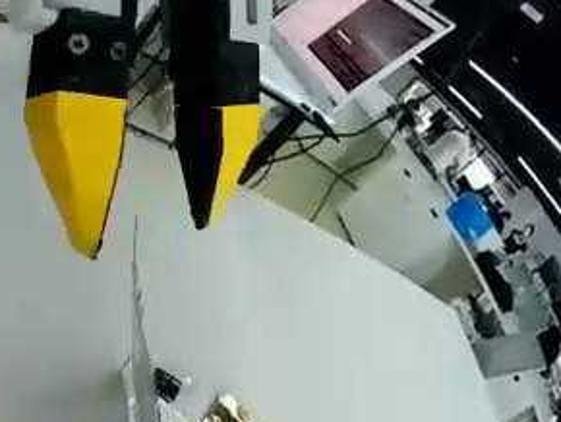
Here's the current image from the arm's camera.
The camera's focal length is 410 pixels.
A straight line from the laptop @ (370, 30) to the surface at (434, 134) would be 462.8 cm long.
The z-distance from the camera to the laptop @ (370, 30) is 59.5 cm.
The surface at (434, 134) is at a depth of 480.6 cm.
